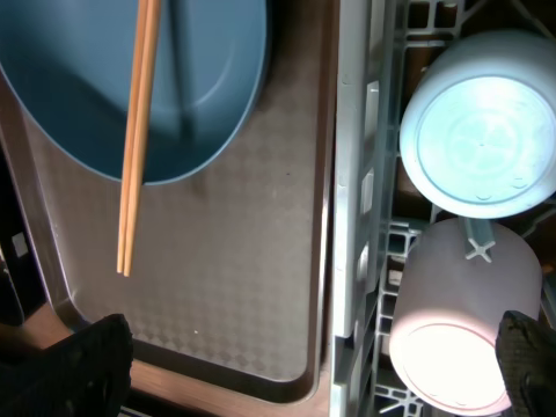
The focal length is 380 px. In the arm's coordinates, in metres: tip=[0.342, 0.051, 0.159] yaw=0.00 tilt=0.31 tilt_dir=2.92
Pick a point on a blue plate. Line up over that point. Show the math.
Blue plate: pixel (60, 39)
Where the gripper would land: (357, 230)
Offset right in the picture ≈ -0.237 m
Offset up in the picture ≈ 0.083 m
Picture right, in the arm's axes = (cos(yaw), sin(yaw)) = (cos(0.00), sin(0.00)) = (1.000, 0.000)
Picture up, in the arm's axes = (-sin(yaw), cos(yaw)) = (0.000, 1.000)
Move = offset right × picture right + offset up × picture up = -0.237 × (1.000, 0.000) + 0.083 × (0.000, 1.000) = (-0.237, 0.083) m
New position = tip + move = (0.342, 0.051) + (-0.237, 0.083) = (0.105, 0.134) m
Distance to move = √((-0.237)² + 0.083²) = 0.251 m
Lined up already (within 0.02 m)? 0.251 ≥ 0.02, so no
